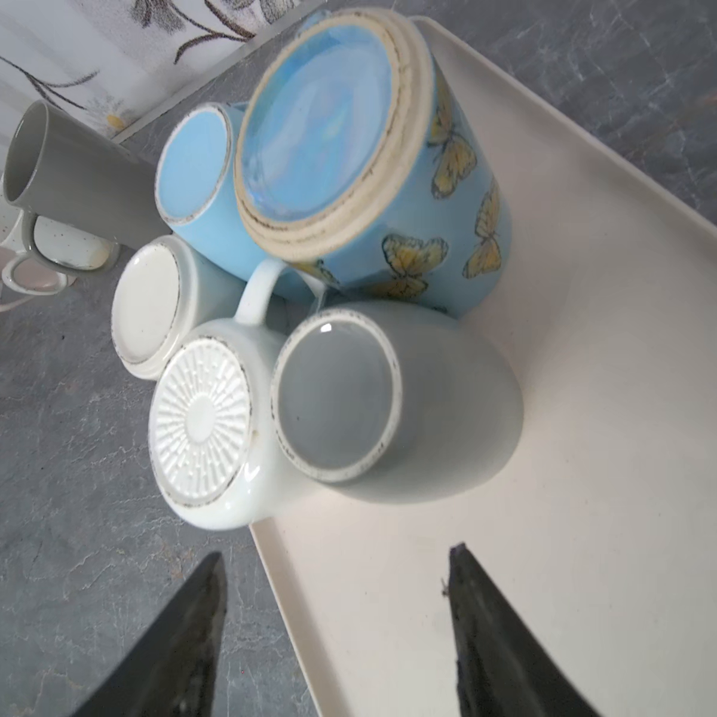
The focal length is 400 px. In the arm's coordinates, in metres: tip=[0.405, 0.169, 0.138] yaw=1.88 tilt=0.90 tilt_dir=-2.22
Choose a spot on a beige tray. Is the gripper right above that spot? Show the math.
Beige tray: pixel (677, 529)
Spot straight below the gripper: (483, 516)
Error right in the image ~ 0.071 m
Error up in the image ~ 0.002 m
Image right, in the arm's axes = (cos(yaw), sin(yaw)) = (cos(1.88), sin(1.88)) = (-0.304, 0.953)
Image up, in the arm's axes = (-sin(yaw), cos(yaw)) = (-0.953, -0.304)
Move = error right * image right + error up * image up = 0.071 * (-0.304, 0.953) + 0.002 * (-0.953, -0.304) = (-0.023, 0.067) m
Goal = tip + move = (0.405, 0.169) + (-0.023, 0.067) = (0.382, 0.236) m
Length of the move = sqrt((-0.023)**2 + 0.067**2) = 0.071 m
Lined up (within 0.02 m)? 0.071 >= 0.02, so no
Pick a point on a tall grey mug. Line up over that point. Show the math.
Tall grey mug: pixel (72, 177)
Spot straight below the gripper: (483, 516)
Error right in the image ~ -0.270 m
Error up in the image ~ 0.221 m
Image right, in the arm's axes = (cos(yaw), sin(yaw)) = (cos(1.88), sin(1.88)) = (-0.304, 0.953)
Image up, in the arm's axes = (-sin(yaw), cos(yaw)) = (-0.953, -0.304)
Move = error right * image right + error up * image up = -0.270 * (-0.304, 0.953) + 0.221 * (-0.953, -0.304) = (-0.129, -0.324) m
Goal = tip + move = (0.405, 0.169) + (-0.129, -0.324) = (0.276, -0.155) m
Length of the move = sqrt((-0.129)**2 + (-0.324)**2) = 0.349 m
Lined up already (within 0.02 m)? 0.349 >= 0.02, so no
